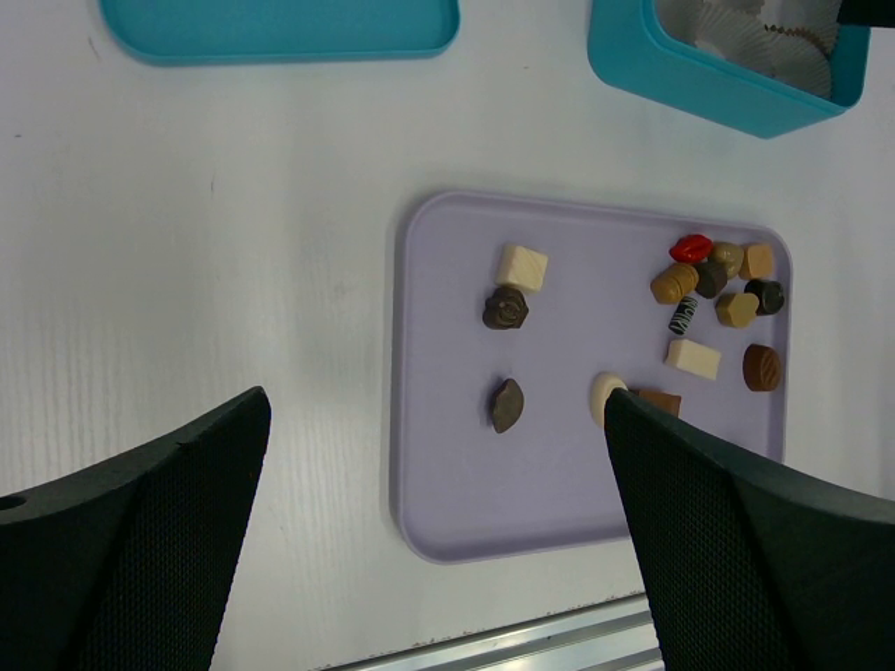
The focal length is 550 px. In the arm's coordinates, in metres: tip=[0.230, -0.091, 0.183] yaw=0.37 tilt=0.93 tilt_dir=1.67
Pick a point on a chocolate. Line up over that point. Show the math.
Chocolate: pixel (505, 313)
Spot straight below the gripper: (336, 373)
Gap right in the image ≈ 0.095 m
Gap up in the image ≈ 0.034 m
Image right, in the arm's axes = (cos(yaw), sin(yaw)) = (cos(0.37), sin(0.37)) = (0.932, 0.362)
Image up, in the arm's axes = (-sin(yaw), cos(yaw)) = (-0.362, 0.932)
Move = gap right × image right + gap up × image up = 0.095 × (0.932, 0.362) + 0.034 × (-0.362, 0.932) = (0.076, 0.066) m
New position = tip + move = (0.230, -0.091) + (0.076, 0.066) = (0.306, -0.025) m
Length of the move = √(0.076² + 0.066²) = 0.101 m
Already lined up (within 0.02 m)? 0.101 ≥ 0.02, so no
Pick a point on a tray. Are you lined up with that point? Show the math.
Tray: pixel (477, 492)
Spot straight below the gripper: (336, 373)
Gap right in the image ≈ 0.087 m
Gap up in the image ≈ -0.075 m
Image right, in the arm's axes = (cos(yaw), sin(yaw)) = (cos(0.37), sin(0.37)) = (0.932, 0.362)
Image up, in the arm's axes = (-sin(yaw), cos(yaw)) = (-0.362, 0.932)
Move = gap right × image right + gap up × image up = 0.087 × (0.932, 0.362) + (-0.075) × (-0.362, 0.932) = (0.108, -0.038) m
New position = tip + move = (0.230, -0.091) + (0.108, -0.038) = (0.338, -0.129) m
Length of the move = √(0.108² + (-0.038)²) = 0.114 m
Lined up (within 0.02 m)? 0.114 ≥ 0.02, so no
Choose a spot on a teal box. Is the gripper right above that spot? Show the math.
Teal box: pixel (638, 59)
Spot straight below the gripper: (336, 373)
Gap right in the image ≈ 0.175 m
Gap up in the image ≈ 0.191 m
Image right, in the arm's axes = (cos(yaw), sin(yaw)) = (cos(0.37), sin(0.37)) = (0.932, 0.362)
Image up, in the arm's axes = (-sin(yaw), cos(yaw)) = (-0.362, 0.932)
Move = gap right × image right + gap up × image up = 0.175 × (0.932, 0.362) + 0.191 × (-0.362, 0.932) = (0.094, 0.241) m
New position = tip + move = (0.230, -0.091) + (0.094, 0.241) = (0.324, 0.150) m
Length of the move = √(0.094² + 0.241²) = 0.259 m
Lined up (within 0.02 m)? 0.259 ≥ 0.02, so no
